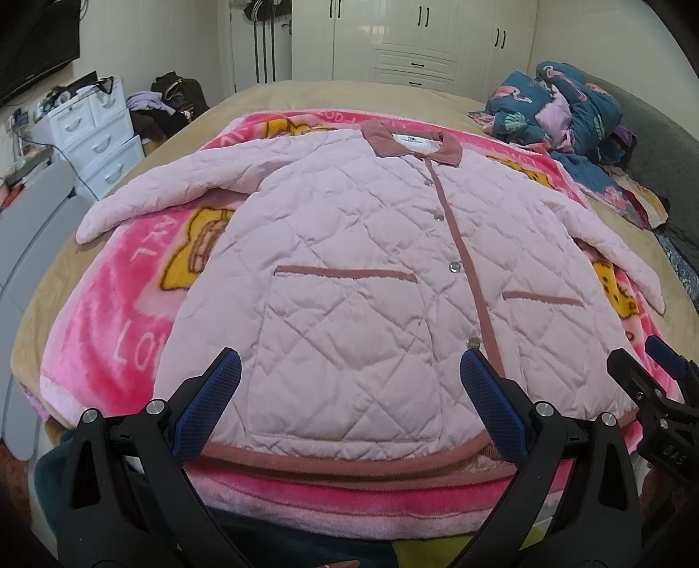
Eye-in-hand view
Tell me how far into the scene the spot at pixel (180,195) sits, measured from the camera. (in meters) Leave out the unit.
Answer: 0.361
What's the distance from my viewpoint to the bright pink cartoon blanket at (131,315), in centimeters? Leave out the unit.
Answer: 23.9
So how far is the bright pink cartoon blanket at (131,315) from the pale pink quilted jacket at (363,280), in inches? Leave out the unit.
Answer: 10.8
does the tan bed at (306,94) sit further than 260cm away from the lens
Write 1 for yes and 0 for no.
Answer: 0
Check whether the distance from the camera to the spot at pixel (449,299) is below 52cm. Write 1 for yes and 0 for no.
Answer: 1
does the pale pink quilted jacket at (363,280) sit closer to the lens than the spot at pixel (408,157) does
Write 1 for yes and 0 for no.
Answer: 1
